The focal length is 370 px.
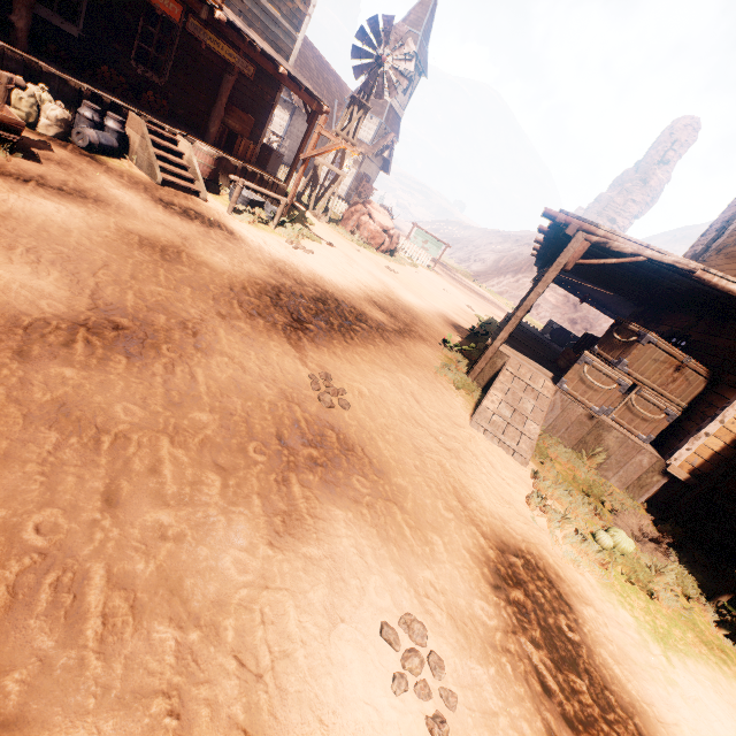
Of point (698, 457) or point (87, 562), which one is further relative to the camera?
point (698, 457)

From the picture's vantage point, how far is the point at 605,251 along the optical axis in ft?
24.8

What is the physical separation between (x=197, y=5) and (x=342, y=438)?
10219mm

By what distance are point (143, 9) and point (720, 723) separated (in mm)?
15664

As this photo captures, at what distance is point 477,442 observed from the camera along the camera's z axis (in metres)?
5.61

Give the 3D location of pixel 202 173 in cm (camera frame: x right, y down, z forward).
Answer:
(-437, -516, 974)

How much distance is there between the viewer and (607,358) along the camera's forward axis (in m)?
7.36

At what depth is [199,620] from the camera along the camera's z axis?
1.87 m

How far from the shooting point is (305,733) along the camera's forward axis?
5.64 feet

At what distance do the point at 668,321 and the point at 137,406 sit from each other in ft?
45.5

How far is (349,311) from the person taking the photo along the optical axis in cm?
789

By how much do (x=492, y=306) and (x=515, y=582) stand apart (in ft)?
102

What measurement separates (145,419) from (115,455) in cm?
41

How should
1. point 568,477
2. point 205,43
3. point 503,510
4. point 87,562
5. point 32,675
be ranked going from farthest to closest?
point 205,43, point 568,477, point 503,510, point 87,562, point 32,675

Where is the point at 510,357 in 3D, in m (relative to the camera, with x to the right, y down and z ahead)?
(2.95, -0.23, 7.64)

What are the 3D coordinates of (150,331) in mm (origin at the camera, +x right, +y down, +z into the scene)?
(-2164, -360, 3654)

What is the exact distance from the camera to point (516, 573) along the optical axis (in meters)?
3.52

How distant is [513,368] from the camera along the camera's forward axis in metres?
7.41

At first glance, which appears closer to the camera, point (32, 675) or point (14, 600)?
point (32, 675)

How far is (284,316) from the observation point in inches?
227

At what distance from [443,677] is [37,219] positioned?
5995 millimetres

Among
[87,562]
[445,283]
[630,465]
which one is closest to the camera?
[87,562]

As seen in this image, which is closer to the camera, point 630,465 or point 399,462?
point 399,462
